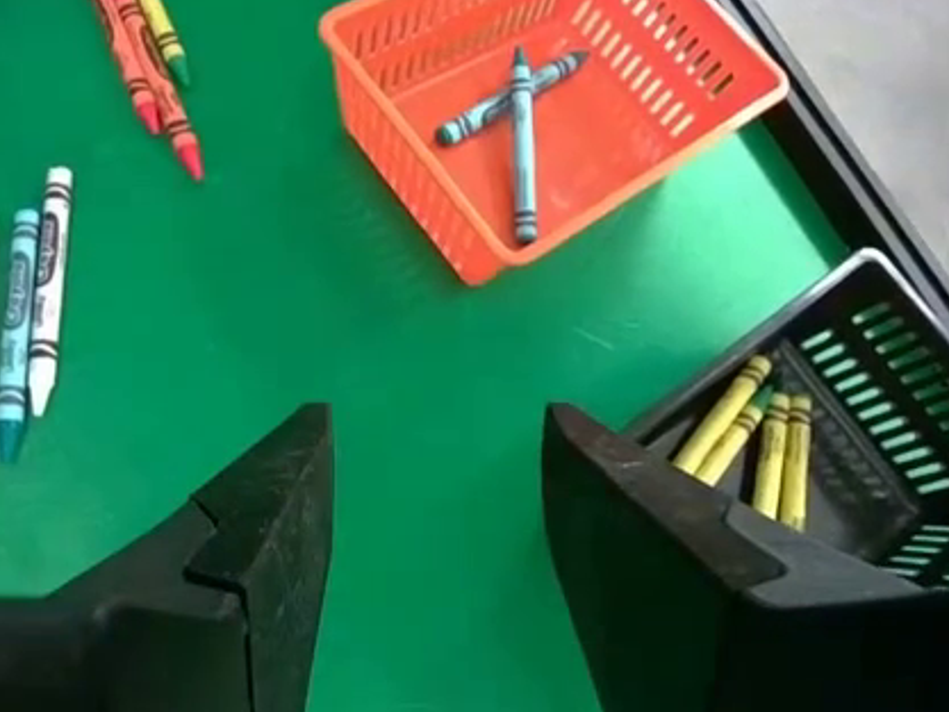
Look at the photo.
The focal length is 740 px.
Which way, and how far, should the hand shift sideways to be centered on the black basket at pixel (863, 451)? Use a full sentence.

Seen from the wrist camera, the black basket at pixel (863, 451) is offset from the fingertips by 18.1 centimeters to the right.

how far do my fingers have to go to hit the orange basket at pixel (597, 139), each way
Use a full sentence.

Relative to the gripper's fingertips, the orange basket at pixel (597, 139) is positioned 8.4 centimeters to the right, 1.5 centimeters up and 23.9 centimeters forward.

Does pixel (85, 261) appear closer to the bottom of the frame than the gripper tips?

No.

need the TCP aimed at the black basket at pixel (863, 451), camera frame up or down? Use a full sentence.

Going by the hand-eye camera, the hand must shift toward the black basket at pixel (863, 451) down.

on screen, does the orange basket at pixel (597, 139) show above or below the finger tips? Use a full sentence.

In the photo, the orange basket at pixel (597, 139) is above the finger tips.

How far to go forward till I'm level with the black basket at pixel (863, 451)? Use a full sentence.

The remaining forward travel before the fingers are even with the black basket at pixel (863, 451) is 16.1 centimeters.

